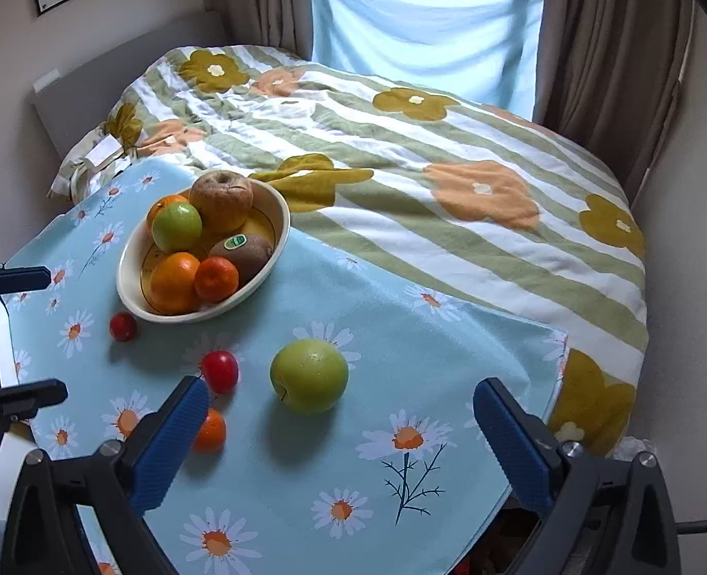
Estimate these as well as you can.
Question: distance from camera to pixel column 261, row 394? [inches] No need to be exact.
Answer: 9

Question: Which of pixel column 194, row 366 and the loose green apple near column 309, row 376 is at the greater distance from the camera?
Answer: pixel column 194, row 366

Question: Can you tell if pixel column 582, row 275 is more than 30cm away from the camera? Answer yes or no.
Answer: yes

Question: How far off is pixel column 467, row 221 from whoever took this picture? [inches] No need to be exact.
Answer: 24

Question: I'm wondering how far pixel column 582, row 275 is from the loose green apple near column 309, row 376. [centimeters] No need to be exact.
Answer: 56

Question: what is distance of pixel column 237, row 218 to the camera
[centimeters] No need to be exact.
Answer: 31

